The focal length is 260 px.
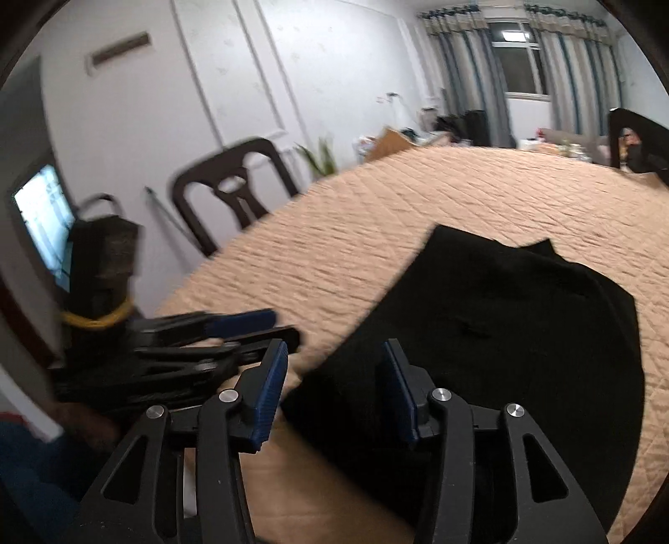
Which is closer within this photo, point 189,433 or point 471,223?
point 189,433

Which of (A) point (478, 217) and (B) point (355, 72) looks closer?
(A) point (478, 217)

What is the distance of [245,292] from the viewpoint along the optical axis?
280 millimetres

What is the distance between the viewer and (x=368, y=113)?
199.3 cm

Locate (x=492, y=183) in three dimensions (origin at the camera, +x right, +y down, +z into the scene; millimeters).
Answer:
(256, -157, 328)

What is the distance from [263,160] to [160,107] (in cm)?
74.3

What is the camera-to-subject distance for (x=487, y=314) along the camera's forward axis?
0.137m

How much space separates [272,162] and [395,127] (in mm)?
2135

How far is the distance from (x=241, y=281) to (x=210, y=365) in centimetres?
19.9

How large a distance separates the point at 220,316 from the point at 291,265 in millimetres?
128

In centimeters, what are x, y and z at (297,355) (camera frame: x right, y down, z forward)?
(-2.5, 5.4, 18.5)

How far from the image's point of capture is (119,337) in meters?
0.128

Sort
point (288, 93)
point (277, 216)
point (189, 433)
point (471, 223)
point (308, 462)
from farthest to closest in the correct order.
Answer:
point (288, 93)
point (277, 216)
point (471, 223)
point (308, 462)
point (189, 433)

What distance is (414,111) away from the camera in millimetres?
2510

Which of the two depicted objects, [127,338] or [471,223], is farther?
[471,223]

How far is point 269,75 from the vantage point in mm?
1276

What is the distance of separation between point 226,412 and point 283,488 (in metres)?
0.089

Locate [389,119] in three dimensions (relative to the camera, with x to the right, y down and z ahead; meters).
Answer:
(0.597, -1.660, 2.215)

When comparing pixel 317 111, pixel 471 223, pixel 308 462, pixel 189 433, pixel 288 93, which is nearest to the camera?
pixel 189 433

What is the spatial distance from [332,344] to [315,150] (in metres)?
1.850

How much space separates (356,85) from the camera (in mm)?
1807

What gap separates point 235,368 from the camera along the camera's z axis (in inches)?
5.02

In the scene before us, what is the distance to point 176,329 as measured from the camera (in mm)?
164
